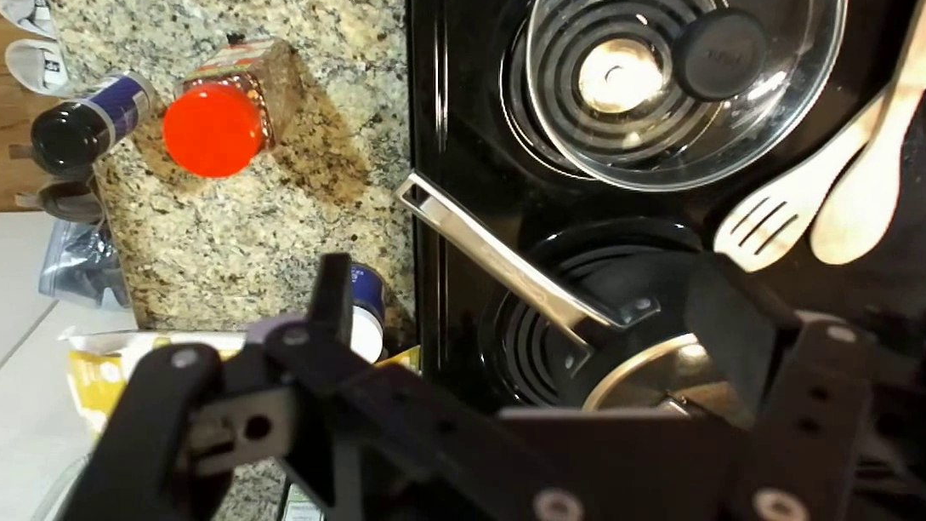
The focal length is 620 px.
The bottle at (x=228, y=117) is approximately seven centimetres in width.
Given the bottle at (x=228, y=117) and the slotted turner at (x=761, y=230), the farther one from the lens is the slotted turner.
